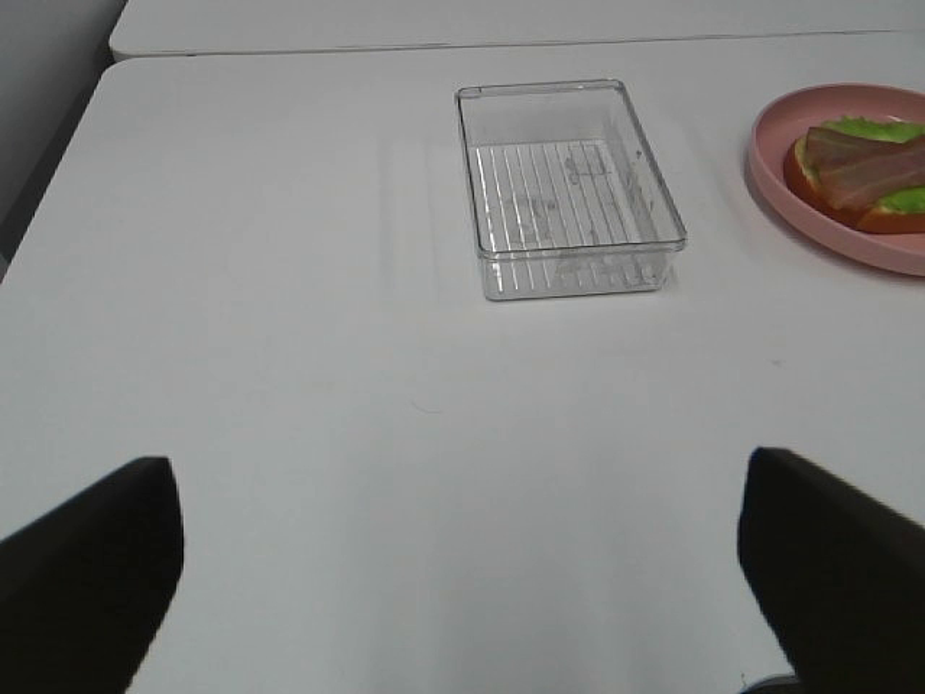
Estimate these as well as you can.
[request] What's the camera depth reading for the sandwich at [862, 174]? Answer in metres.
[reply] 0.515
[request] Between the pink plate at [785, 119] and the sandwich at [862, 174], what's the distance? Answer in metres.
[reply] 0.095
